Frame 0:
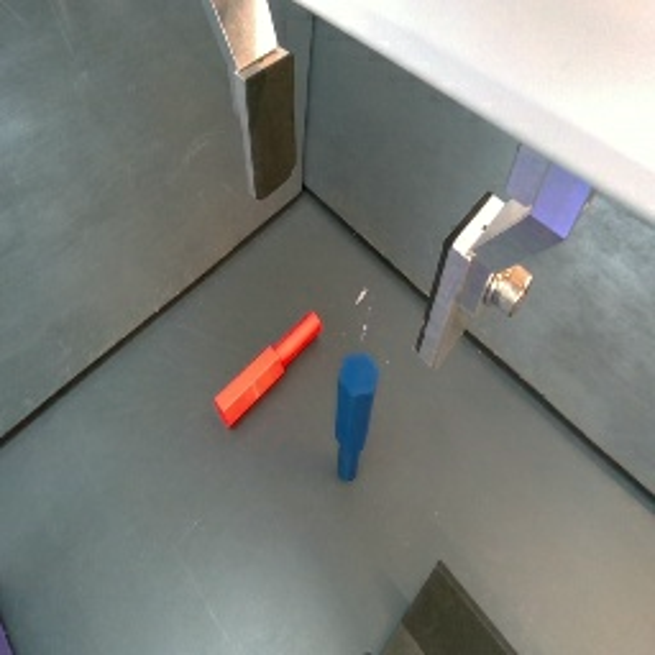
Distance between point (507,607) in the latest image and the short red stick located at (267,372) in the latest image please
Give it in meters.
approx. 0.206 m
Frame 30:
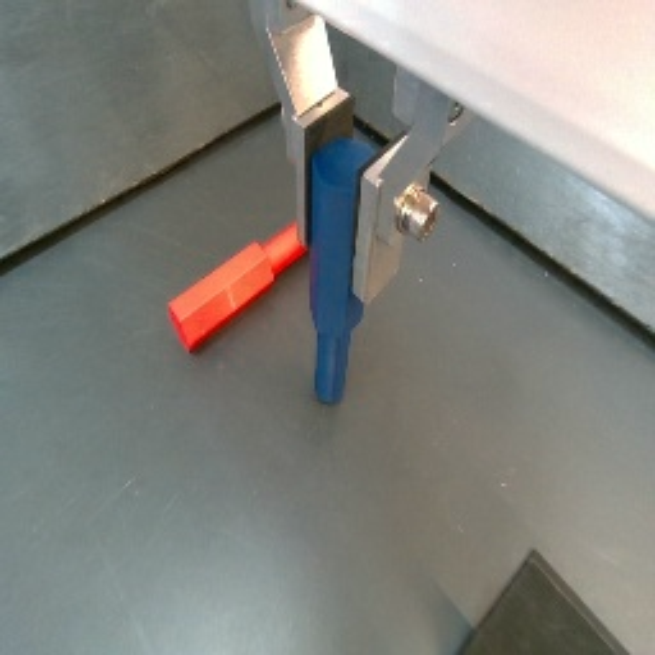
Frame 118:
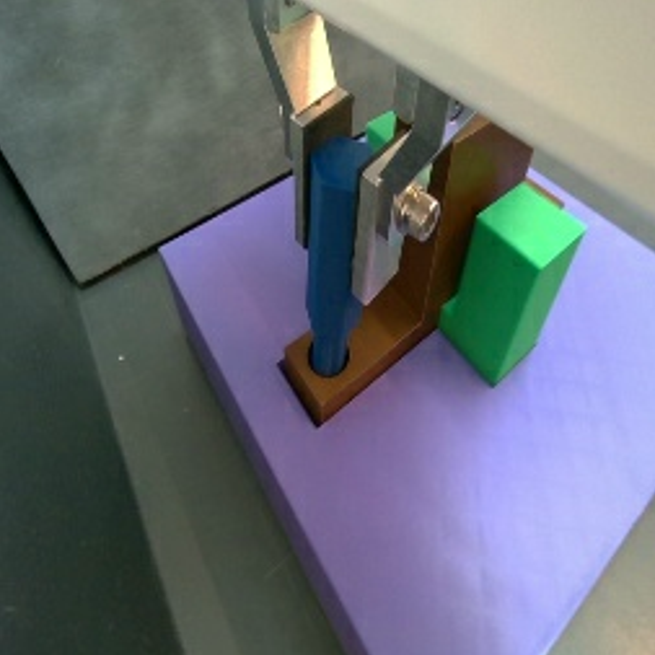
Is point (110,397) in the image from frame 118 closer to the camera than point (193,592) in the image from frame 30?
no
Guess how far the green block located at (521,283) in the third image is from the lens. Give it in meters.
approx. 0.158 m
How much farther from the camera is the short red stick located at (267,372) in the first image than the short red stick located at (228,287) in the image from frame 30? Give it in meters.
0.106 m
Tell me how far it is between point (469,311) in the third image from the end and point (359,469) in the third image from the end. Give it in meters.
approx. 0.207 m
